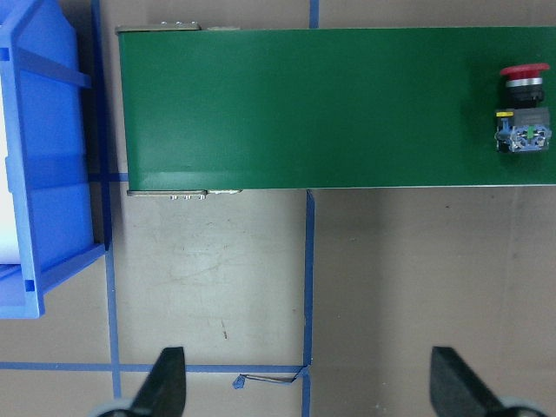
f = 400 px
the white foam side relative to gripper (left/right): left
gripper advance to level with the white foam: 286 millimeters
